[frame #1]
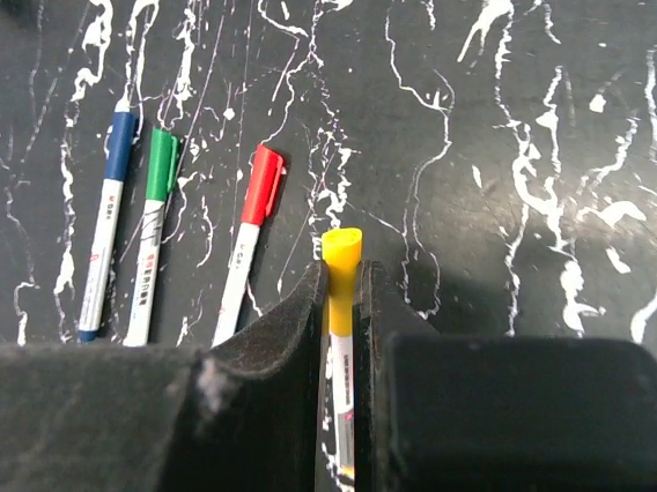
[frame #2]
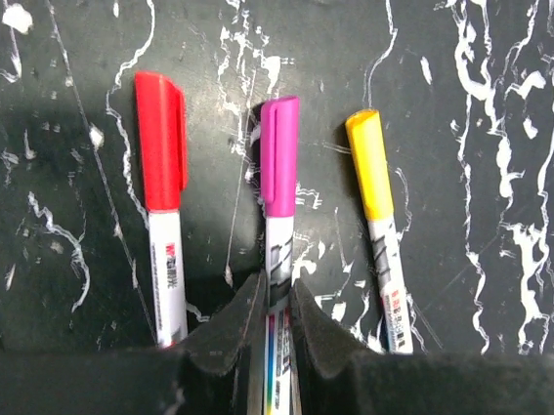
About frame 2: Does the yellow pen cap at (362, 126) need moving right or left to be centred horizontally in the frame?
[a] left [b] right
[a]
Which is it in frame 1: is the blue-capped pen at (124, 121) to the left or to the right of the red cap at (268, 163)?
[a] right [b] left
[b]
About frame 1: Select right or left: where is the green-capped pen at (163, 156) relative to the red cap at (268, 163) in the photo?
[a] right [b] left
[b]
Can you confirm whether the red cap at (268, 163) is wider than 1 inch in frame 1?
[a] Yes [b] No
[b]
